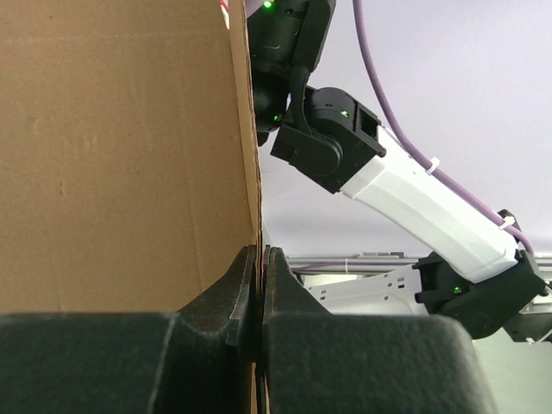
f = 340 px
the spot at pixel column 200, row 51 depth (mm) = 138
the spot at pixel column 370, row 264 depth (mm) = 842
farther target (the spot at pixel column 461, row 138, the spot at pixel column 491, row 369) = spot at pixel column 491, row 369
